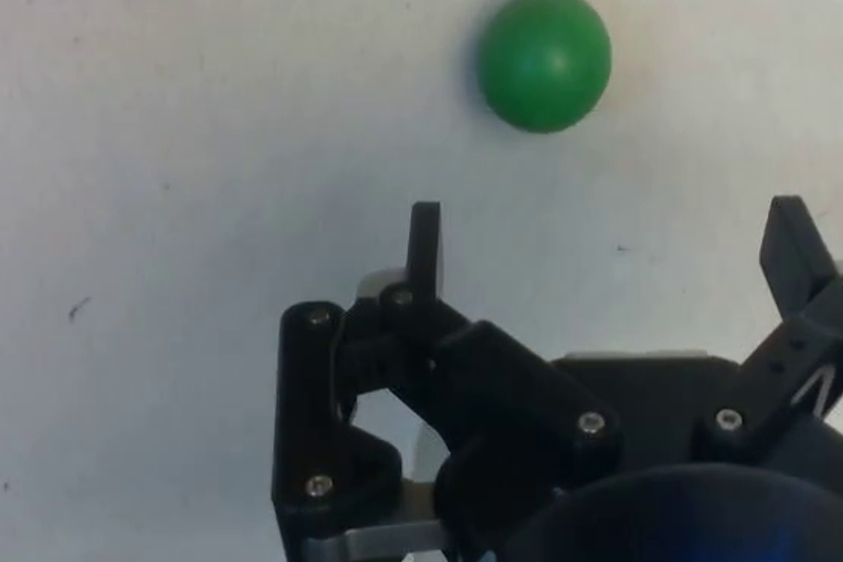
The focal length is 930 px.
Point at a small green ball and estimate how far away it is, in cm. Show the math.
Location: (544, 58)
Edges: (475, 61), (611, 61)
Apparent span = 611 - 475 = 136 px
Physical span ≈ 4.3 cm
Distance from the camera = focal length · physical span / apparent span = 930 · 4.3 / 136 = 29.4 cm
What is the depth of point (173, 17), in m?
0.310
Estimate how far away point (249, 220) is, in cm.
36.3
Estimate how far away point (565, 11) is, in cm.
28.5
